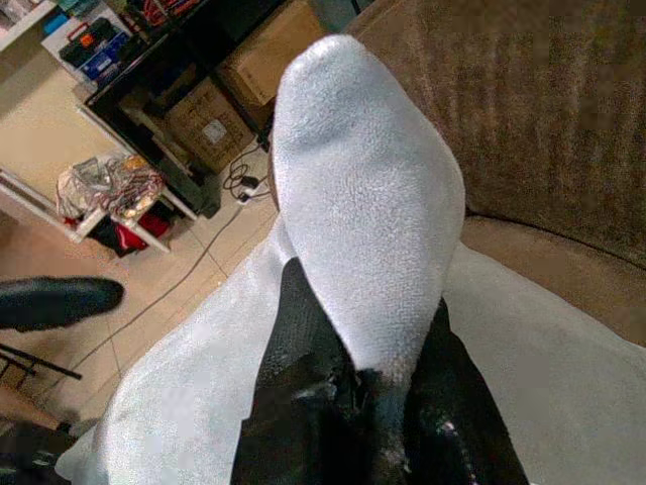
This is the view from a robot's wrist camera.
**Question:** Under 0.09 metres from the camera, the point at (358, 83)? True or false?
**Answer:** True

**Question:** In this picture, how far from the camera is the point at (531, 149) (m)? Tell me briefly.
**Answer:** The point at (531, 149) has a depth from the camera of 0.511 metres.

